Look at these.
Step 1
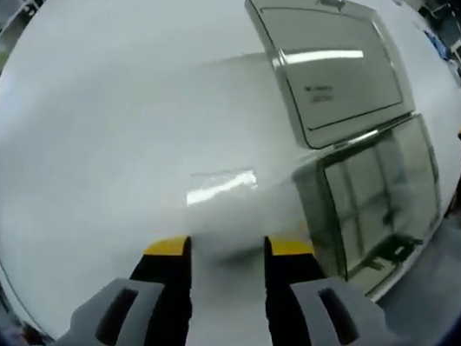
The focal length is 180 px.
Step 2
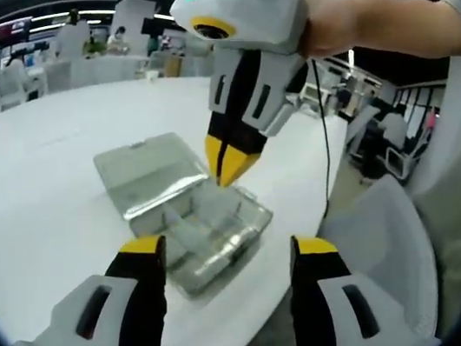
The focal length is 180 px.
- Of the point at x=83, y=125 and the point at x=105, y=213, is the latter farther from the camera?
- nope
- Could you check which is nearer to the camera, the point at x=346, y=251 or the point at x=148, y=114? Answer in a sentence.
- Looking at the point at x=346, y=251 and the point at x=148, y=114, what sits nearer the lens is the point at x=346, y=251.
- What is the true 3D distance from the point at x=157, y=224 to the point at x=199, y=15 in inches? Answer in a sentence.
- A string stretched from the point at x=157, y=224 to the point at x=199, y=15 would measure 9.5 inches.
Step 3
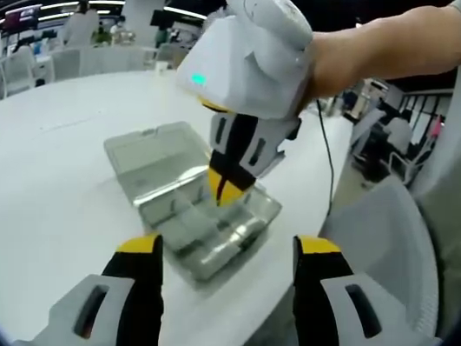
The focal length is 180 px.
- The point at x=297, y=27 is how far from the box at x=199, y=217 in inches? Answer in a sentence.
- Measured in 3D, the distance from the box at x=199, y=217 to the point at x=297, y=27 is 10.1 inches.
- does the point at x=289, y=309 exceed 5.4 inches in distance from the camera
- yep
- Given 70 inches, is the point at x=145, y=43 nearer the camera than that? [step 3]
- nope
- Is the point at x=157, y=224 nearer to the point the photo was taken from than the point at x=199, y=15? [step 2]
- nope
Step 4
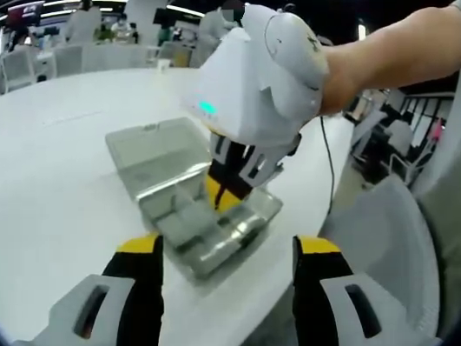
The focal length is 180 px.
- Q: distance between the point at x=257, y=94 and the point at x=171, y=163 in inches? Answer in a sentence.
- Measured in 3D, the distance from the point at x=257, y=94 to the point at x=171, y=163 is 8.6 inches.
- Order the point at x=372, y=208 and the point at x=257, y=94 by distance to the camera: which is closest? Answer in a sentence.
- Between the point at x=372, y=208 and the point at x=257, y=94, the lens is nearest to the point at x=257, y=94.
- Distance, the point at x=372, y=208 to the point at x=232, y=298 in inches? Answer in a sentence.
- A straight line from the point at x=372, y=208 to the point at x=232, y=298 would be 10.4 inches long.
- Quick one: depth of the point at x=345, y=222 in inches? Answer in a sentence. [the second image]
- Looking through the camera, the point at x=345, y=222 is about 11.2 inches away.
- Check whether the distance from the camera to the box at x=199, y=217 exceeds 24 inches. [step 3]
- nope
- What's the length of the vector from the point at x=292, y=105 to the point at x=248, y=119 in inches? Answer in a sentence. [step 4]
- The distance separating the point at x=292, y=105 and the point at x=248, y=119 is roughly 0.9 inches.
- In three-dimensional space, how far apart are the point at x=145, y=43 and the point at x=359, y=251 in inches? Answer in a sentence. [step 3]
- The point at x=359, y=251 lies at a distance from the point at x=145, y=43 of about 174.0 inches.
